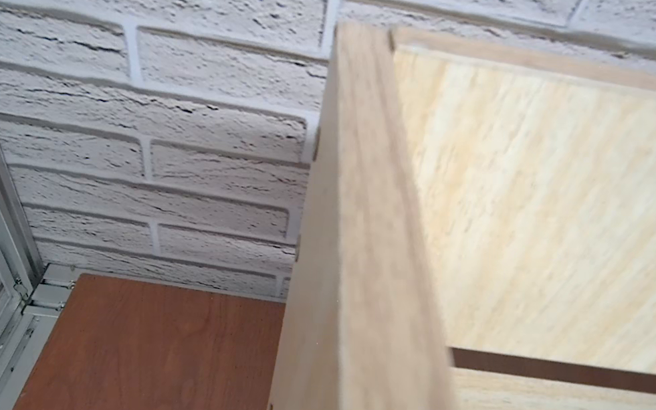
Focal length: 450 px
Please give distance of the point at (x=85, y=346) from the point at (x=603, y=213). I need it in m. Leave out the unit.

0.443

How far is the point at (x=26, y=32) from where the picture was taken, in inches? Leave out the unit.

14.1

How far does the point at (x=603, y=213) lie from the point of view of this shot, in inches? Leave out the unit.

4.9

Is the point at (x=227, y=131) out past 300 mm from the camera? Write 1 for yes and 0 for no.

1

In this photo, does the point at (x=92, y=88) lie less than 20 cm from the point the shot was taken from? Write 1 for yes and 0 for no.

0

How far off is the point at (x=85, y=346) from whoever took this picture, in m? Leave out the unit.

0.413

